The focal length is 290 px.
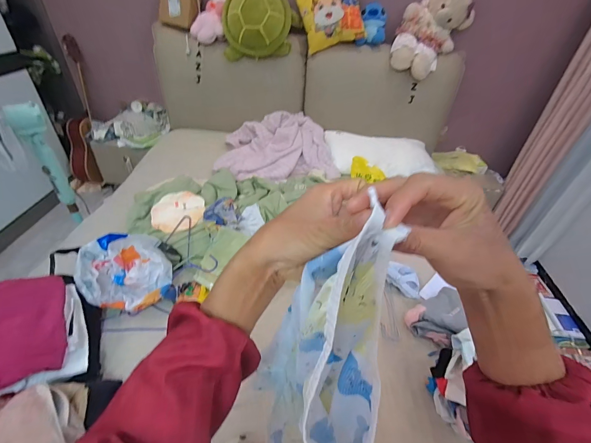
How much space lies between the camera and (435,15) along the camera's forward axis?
5.571 feet

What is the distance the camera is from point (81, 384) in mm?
690

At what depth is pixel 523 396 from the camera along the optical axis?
0.227 metres

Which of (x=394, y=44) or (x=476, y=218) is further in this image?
(x=394, y=44)

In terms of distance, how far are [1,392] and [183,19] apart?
2.008 metres

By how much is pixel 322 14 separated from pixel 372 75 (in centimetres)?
45.4

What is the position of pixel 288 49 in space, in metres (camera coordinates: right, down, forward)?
(-0.040, -1.023, 1.740)

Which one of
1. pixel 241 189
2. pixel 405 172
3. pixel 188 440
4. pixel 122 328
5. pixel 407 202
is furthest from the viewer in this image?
pixel 405 172

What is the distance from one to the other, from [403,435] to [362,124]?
177.9 centimetres

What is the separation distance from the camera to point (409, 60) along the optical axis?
67.12 inches

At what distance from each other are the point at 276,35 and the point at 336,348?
1.852 meters

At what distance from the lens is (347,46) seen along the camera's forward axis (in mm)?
1800

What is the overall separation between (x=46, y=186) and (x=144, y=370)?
2730 mm

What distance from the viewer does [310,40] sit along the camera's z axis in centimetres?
179.1

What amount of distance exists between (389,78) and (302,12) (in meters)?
0.666

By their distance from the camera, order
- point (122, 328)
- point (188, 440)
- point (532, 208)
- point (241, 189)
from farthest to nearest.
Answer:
1. point (532, 208)
2. point (241, 189)
3. point (122, 328)
4. point (188, 440)

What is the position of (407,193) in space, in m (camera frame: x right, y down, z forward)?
(0.076, -0.019, 0.198)

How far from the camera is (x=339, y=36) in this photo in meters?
1.743

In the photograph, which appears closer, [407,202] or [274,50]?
[407,202]

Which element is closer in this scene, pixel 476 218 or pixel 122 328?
pixel 476 218

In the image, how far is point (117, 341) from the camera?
34.27 inches

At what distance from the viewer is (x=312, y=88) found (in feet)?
6.319

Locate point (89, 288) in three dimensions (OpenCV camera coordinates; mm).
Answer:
(-604, 197, 859)
